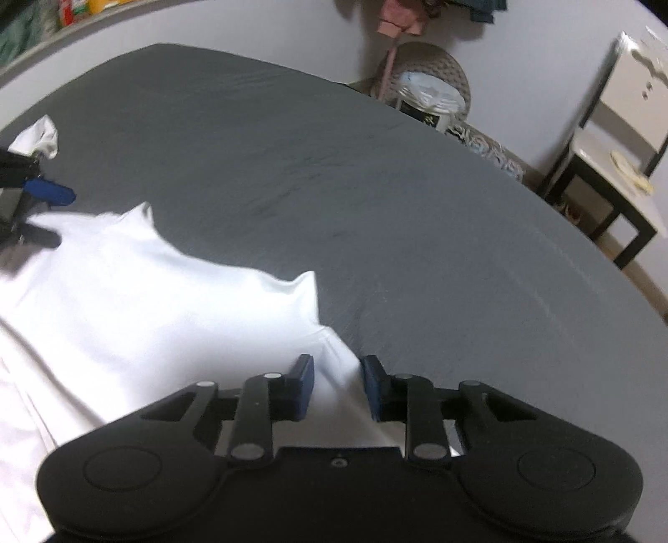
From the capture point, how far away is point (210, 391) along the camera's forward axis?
0.085 meters

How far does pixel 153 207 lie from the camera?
22.5cm

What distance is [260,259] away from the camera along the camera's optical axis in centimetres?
21.2

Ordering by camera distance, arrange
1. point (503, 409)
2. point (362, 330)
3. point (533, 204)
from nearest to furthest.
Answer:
point (503, 409) → point (362, 330) → point (533, 204)

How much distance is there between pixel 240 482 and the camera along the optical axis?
47mm

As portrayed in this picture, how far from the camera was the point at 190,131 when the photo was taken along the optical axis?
0.939 ft

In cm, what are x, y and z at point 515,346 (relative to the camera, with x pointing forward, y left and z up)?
(20.3, -13.0, -4.0)

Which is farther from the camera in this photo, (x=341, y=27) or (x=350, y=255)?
(x=341, y=27)

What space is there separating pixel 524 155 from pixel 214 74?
1296mm

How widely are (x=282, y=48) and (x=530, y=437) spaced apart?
120.7 centimetres

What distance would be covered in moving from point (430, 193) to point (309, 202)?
0.376 ft

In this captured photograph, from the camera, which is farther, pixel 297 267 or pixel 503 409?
pixel 297 267

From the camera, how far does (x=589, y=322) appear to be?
0.735ft

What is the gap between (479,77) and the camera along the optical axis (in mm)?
1003

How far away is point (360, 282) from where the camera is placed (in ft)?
0.700

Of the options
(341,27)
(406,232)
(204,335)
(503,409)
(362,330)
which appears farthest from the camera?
(341,27)

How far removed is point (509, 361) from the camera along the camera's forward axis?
7.71 inches

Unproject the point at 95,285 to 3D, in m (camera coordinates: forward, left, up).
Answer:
(0.170, 0.174, 0.005)

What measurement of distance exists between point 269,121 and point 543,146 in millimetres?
1279

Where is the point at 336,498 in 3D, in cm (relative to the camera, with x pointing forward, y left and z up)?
(4.5, 0.1, -3.6)

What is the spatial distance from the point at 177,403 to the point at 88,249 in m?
0.195

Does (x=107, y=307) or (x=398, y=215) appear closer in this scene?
(x=107, y=307)

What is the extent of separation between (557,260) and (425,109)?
89.3 cm
